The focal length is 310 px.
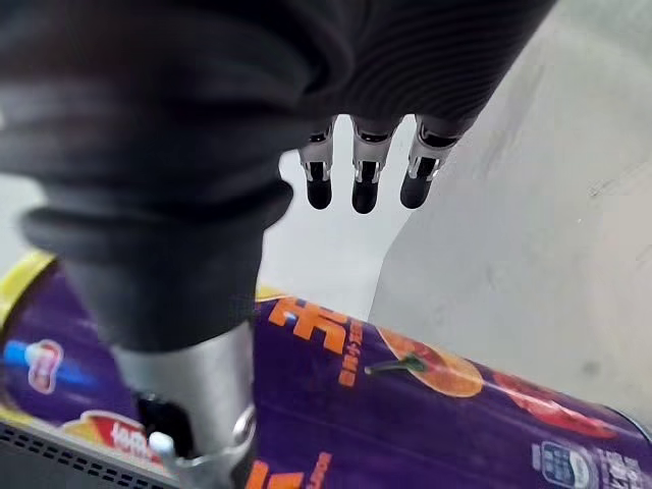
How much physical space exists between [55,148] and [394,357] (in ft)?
0.326

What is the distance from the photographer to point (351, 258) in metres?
0.686

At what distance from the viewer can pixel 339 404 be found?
0.087 m

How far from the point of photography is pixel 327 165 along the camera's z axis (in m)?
0.162

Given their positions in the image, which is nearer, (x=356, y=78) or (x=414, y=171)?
(x=356, y=78)

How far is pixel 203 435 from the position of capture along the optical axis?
2.60 inches

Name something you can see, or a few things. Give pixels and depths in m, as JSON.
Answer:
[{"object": "can", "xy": [408, 408], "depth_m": 0.091}]

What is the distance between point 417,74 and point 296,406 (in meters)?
0.088

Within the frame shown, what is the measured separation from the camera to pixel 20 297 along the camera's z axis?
85 mm

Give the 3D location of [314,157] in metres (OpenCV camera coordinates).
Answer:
(-0.002, -0.049, 0.153)

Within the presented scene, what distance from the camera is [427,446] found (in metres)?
0.086

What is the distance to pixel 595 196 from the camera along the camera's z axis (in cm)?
21.5

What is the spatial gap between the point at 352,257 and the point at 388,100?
0.617 meters

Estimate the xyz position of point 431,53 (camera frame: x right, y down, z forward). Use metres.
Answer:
(0.023, -0.041, 0.061)

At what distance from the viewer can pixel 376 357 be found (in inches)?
3.93

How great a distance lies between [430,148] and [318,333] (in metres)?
0.089

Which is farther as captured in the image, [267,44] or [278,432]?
[278,432]

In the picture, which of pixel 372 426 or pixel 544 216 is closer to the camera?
pixel 372 426
